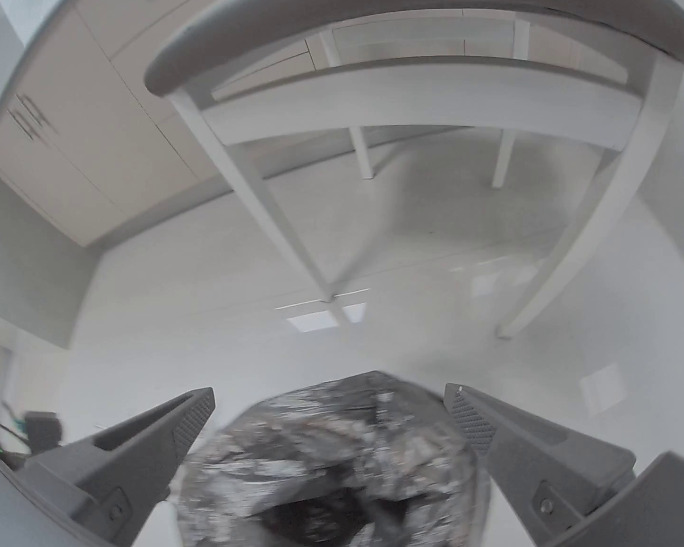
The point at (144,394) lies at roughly 47.4cm from the camera.
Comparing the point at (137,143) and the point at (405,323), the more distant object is the point at (137,143).
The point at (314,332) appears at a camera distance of 46.2cm.
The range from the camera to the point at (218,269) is 61.9cm.
